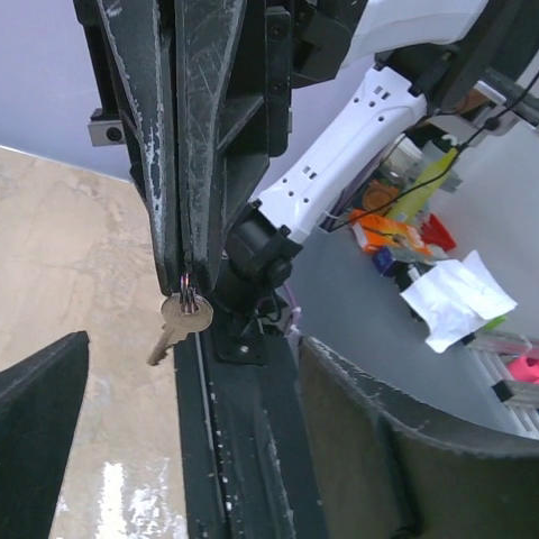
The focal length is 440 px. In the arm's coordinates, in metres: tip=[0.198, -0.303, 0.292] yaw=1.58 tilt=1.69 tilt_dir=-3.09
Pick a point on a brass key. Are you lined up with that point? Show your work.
Brass key: pixel (183, 319)
Going straight down, the gripper lands: below the picture
Gap right in the picture ~ -0.011 m
Gap up in the picture ~ -0.015 m (measured parallel to the ground, though from here the point appears above the landing spot)
Picture right, in the arm's axes = (cos(yaw), sin(yaw)) = (cos(1.58), sin(1.58)) = (-0.009, 1.000)
Picture up, in the arm's axes = (-sin(yaw), cos(yaw)) = (-1.000, -0.009)
Move = gap right * picture right + gap up * picture up = -0.011 * (-0.009, 1.000) + (-0.015) * (-1.000, -0.009) = (0.015, -0.011) m
New position = tip + move = (0.198, -0.303) + (0.015, -0.011) = (0.213, -0.314) m
Distance to move = sqrt(0.015**2 + (-0.011)**2) = 0.019 m
Lined up (within 0.02 m)? 0.019 < 0.02, so yes
